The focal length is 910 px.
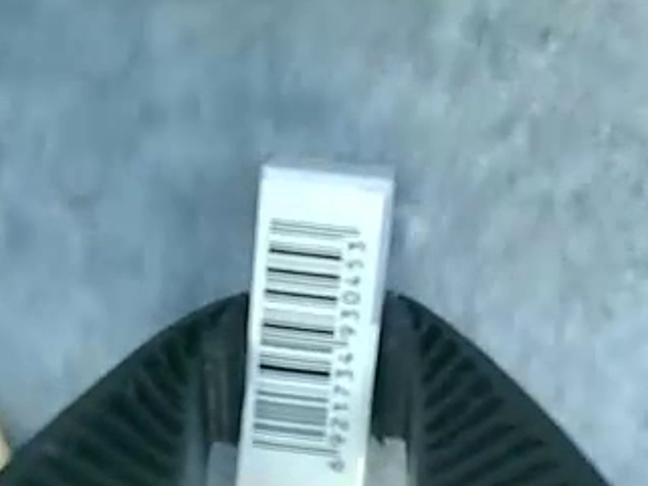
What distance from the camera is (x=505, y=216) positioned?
0.388 ft

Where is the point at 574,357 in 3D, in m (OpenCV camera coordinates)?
(0.034, 0.016, 0.124)

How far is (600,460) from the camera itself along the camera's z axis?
129mm

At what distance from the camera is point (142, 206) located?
122 millimetres

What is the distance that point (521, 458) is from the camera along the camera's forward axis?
96 mm

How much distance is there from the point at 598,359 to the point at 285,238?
0.05m

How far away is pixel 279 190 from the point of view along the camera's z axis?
107 mm

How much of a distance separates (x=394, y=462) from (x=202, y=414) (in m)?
0.03

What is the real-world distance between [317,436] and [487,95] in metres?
0.05

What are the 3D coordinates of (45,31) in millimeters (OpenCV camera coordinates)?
(-35, -27, 115)

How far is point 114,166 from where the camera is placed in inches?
4.74

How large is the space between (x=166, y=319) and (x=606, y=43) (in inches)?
2.71

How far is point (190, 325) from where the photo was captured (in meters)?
0.12

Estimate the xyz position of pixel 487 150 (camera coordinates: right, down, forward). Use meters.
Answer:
(0.021, -0.012, 0.116)

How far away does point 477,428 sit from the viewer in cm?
10.1

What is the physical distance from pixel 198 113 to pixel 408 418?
4.6 centimetres

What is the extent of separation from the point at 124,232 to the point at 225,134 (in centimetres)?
2.0

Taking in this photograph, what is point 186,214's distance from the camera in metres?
0.12
